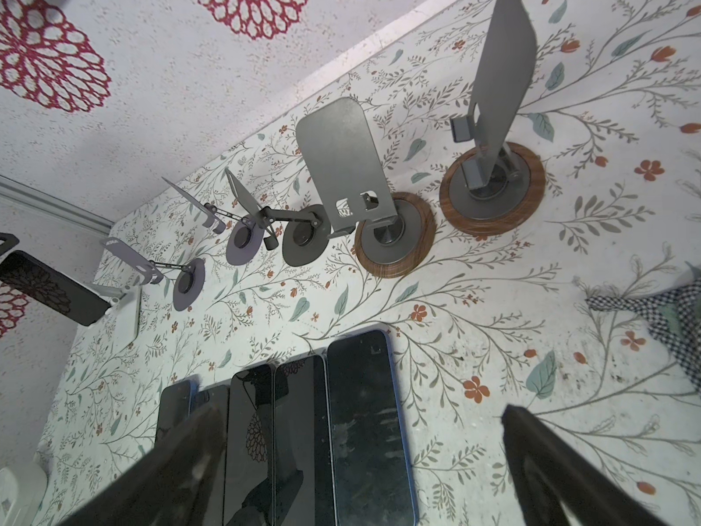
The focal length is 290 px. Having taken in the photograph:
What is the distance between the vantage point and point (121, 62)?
1.625 ft

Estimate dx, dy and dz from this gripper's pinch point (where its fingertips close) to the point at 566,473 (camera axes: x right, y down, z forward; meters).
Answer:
(0.045, -0.003, -0.029)

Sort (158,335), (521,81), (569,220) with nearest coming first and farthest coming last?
(521,81)
(569,220)
(158,335)

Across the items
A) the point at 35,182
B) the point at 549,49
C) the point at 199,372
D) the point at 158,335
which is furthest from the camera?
the point at 35,182

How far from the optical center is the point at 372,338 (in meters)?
0.28

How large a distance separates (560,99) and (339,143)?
0.22 m

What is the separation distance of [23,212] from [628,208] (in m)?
1.12

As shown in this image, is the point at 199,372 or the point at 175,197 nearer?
the point at 199,372

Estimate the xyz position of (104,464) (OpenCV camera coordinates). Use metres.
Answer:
(-0.374, 0.287, 0.472)

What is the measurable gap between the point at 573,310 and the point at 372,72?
399 millimetres

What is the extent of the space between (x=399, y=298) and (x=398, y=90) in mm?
273

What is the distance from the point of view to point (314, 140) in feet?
0.82

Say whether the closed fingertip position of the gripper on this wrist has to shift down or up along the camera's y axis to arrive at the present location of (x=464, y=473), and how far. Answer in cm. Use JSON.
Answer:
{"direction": "down", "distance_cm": 9.9}

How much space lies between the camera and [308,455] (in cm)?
28.6

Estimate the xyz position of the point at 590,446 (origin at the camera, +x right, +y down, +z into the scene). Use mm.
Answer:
(158, 112, 188)

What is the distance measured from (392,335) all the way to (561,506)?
22.0 cm

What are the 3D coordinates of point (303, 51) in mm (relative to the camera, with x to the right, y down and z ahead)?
(-77, -329, 488)

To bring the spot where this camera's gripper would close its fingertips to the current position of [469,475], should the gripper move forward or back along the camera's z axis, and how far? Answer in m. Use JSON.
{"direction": "forward", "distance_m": 0.123}

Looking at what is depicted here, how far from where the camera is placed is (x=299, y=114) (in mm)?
509

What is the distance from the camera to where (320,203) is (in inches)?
16.02

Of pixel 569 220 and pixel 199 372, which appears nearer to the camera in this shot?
pixel 569 220

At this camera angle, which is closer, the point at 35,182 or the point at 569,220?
the point at 569,220

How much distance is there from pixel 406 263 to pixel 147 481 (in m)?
0.26

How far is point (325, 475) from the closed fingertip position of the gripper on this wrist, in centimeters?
22.0

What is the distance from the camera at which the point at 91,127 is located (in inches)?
23.55

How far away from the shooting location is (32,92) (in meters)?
0.53

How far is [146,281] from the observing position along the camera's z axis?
473 mm
